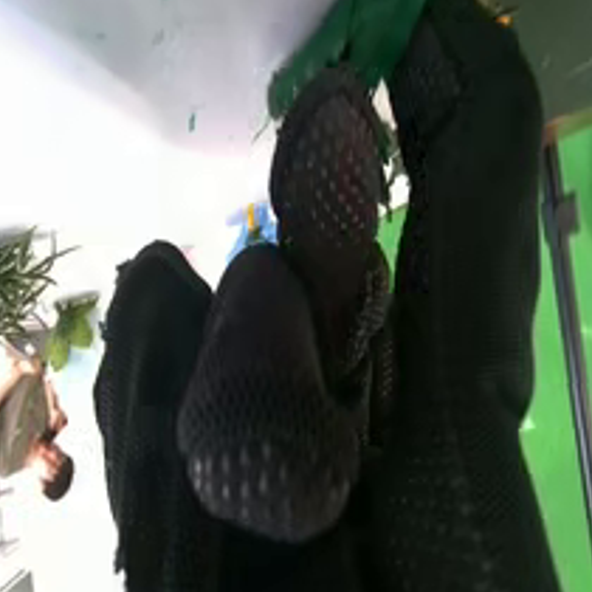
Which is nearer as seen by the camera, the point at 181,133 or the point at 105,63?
the point at 105,63

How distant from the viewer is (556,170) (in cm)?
40.6

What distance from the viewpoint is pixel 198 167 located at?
131 mm

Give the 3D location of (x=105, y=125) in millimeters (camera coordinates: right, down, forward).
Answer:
(-55, -28, 91)

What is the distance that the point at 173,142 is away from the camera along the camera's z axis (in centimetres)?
10.9

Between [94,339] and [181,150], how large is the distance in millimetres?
159

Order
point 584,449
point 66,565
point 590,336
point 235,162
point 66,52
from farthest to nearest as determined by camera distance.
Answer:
point 66,565, point 590,336, point 584,449, point 235,162, point 66,52

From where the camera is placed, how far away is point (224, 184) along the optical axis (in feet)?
0.498

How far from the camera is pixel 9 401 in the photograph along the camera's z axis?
72.37 inches

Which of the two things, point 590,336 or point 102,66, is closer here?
point 102,66

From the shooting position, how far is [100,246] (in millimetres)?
167

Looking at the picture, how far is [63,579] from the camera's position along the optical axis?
2.672m

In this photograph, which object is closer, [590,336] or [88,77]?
[88,77]

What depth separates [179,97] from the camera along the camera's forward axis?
0.091 m

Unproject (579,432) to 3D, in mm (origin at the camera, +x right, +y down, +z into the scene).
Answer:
(367, 100, 410)

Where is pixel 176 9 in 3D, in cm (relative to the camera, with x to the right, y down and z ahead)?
(-2.6, -3.5, 6.8)

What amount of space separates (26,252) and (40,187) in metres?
0.033

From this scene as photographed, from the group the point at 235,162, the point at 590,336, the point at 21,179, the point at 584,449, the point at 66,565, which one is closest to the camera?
the point at 21,179

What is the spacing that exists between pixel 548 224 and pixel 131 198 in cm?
48.9

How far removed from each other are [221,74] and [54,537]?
3498 millimetres

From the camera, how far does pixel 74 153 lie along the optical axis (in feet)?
0.319

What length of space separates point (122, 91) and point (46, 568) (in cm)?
360.4

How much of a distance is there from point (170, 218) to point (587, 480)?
0.527m
